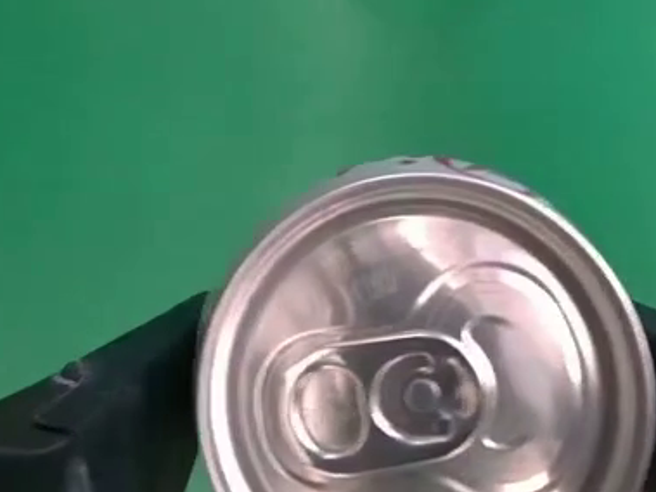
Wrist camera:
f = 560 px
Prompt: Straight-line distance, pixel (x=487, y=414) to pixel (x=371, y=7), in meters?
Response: The Euclidean distance from pixel (x=487, y=414) to pixel (x=371, y=7) measures 0.163 m.

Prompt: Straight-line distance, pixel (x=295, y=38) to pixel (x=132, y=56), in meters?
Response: The Euclidean distance from pixel (x=295, y=38) to pixel (x=132, y=56) measures 0.059 m.

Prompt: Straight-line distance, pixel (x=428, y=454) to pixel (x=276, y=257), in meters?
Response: The Euclidean distance from pixel (x=428, y=454) to pixel (x=276, y=257) measures 0.033 m.

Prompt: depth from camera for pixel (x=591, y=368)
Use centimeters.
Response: The distance between the lens and pixel (x=591, y=368) is 7.6 cm.

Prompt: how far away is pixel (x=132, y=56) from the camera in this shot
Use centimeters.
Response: Pixel (x=132, y=56) is at a depth of 20.4 cm.

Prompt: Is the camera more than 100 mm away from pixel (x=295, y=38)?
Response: yes

